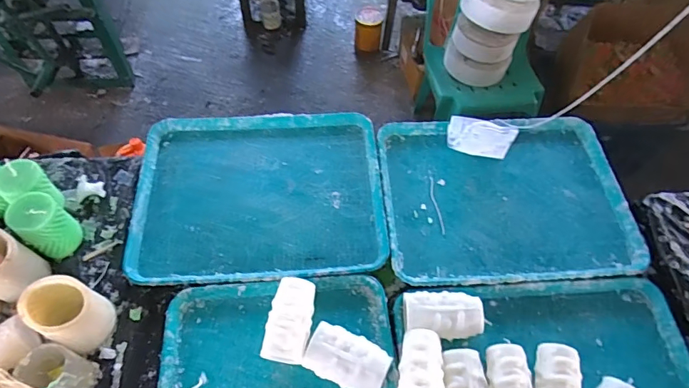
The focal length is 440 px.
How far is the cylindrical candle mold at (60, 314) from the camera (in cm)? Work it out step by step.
Endpoints: (26, 287), (107, 339)
Real span ≈ 13.9 cm
Span in pixels = √((107 - 26)² + (339 - 287)²) = 96 px
Depth = focal length × real span / span in pixels = 440 × 13.9 / 96 = 63.7 cm
